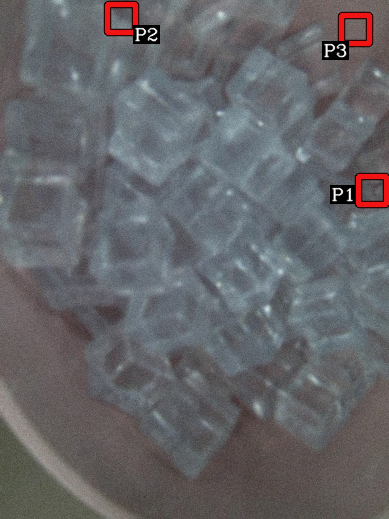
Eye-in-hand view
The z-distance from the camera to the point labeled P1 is 6.8 inches.
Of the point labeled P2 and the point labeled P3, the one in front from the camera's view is the point labeled P2.
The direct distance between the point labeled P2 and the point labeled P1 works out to 4.9 inches.
